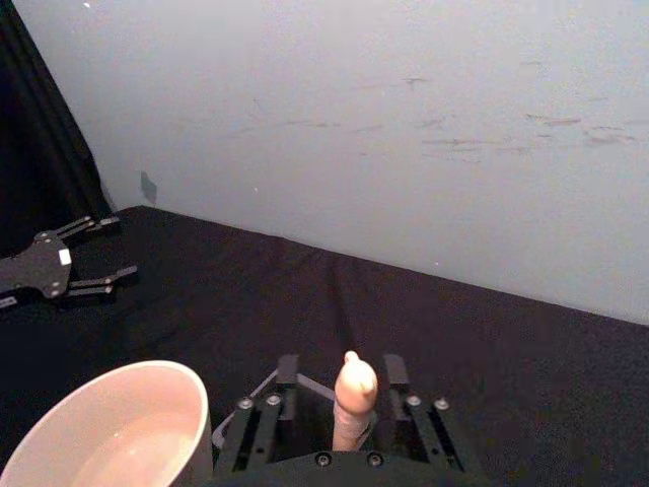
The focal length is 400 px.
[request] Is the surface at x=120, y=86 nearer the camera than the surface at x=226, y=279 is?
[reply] No.
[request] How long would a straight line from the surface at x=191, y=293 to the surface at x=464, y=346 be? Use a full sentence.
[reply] The distance from the surface at x=191, y=293 to the surface at x=464, y=346 is 34.1 cm.
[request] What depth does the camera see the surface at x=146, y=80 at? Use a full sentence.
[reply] As far as I can tell, the surface at x=146, y=80 is 63.8 cm from the camera.
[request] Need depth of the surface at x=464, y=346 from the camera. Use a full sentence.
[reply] From where the picture was taken, the surface at x=464, y=346 is about 36.3 cm away.
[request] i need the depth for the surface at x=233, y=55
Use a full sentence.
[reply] The depth of the surface at x=233, y=55 is 49.7 cm.
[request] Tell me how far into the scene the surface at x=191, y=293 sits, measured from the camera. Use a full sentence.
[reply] In this image, the depth of the surface at x=191, y=293 is roughly 52.1 cm.
